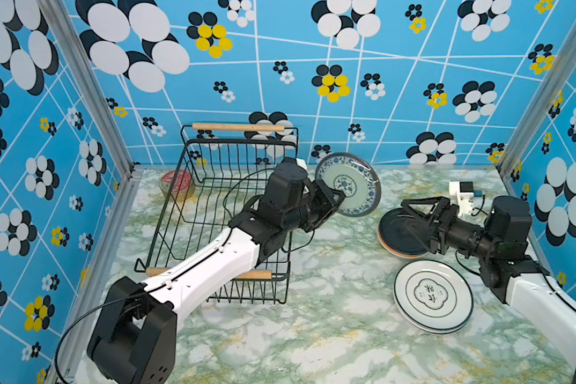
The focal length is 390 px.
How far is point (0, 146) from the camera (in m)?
0.739
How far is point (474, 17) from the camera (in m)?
0.914
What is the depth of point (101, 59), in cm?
98.3
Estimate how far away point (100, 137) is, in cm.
111.5
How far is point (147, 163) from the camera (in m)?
1.257
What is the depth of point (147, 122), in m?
1.143
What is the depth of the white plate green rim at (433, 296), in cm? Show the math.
True size ≈ 18.4 cm
Edges: (393, 296), (473, 296)
Size in pixels = 473 − 393 = 80 px
Distance from the camera = focal length × true size / size in pixels = 390 × 18.4 / 80 = 89.7 cm
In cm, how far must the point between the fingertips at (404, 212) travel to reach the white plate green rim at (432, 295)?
24.2
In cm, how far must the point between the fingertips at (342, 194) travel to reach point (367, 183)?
6.8
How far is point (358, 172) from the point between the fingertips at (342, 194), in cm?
6.9
